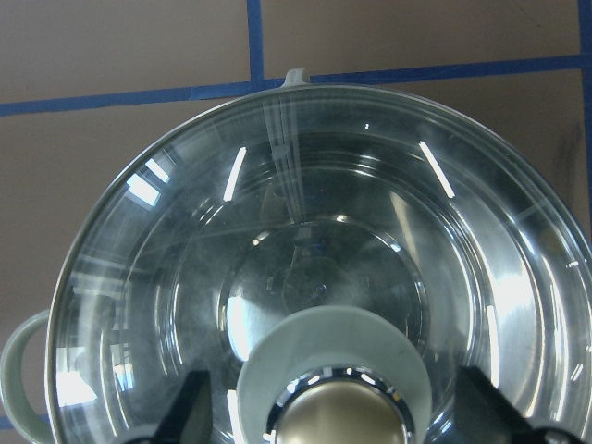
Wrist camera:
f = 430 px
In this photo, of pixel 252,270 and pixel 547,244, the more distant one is pixel 252,270.
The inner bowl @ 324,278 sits twenty-seven centimetres from the camera.
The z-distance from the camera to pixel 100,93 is thirty-two centimetres.
